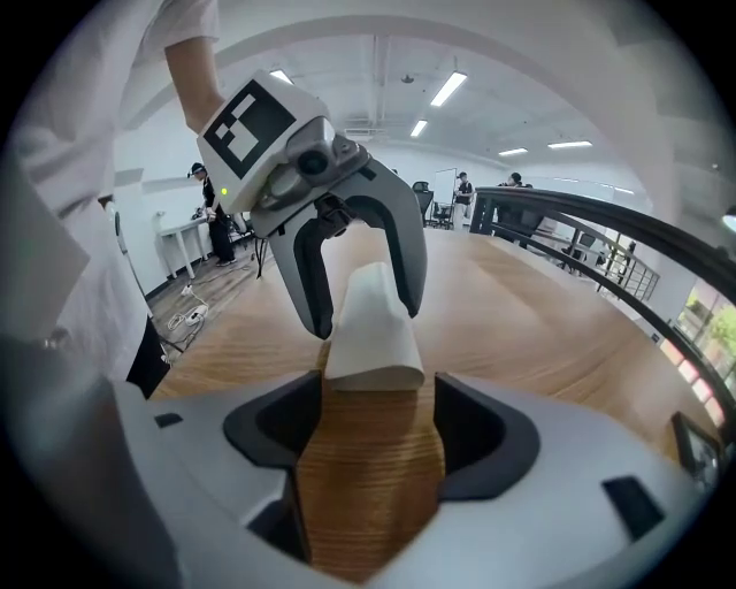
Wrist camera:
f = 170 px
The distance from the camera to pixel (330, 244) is 46.8 cm.
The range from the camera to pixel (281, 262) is 11.6 cm.
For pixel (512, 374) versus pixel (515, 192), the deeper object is pixel (515, 192).
